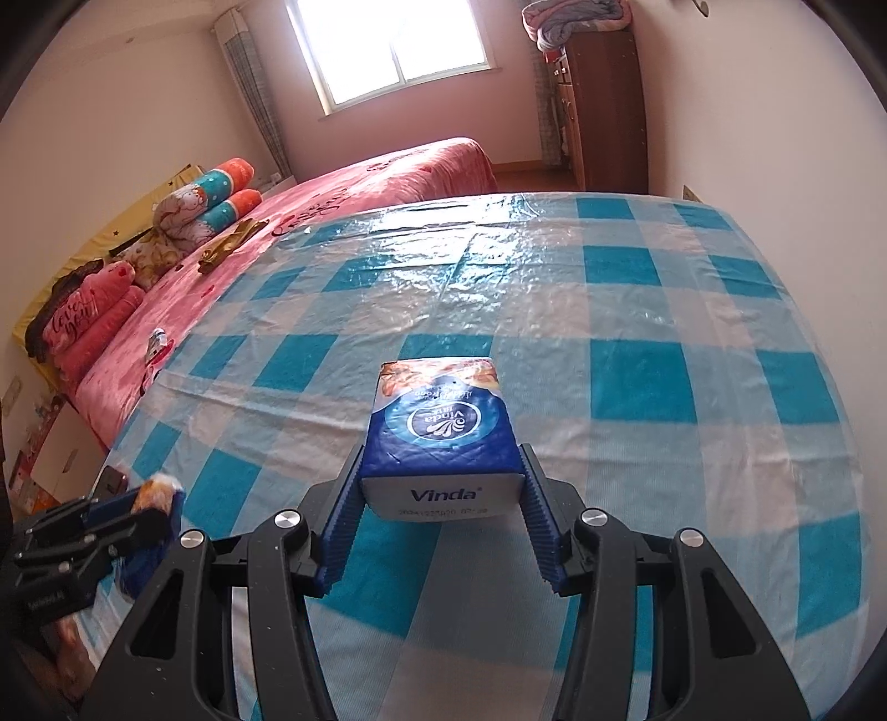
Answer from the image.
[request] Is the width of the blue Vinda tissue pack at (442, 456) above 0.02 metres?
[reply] Yes.
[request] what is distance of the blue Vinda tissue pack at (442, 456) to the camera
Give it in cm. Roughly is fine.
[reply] 11
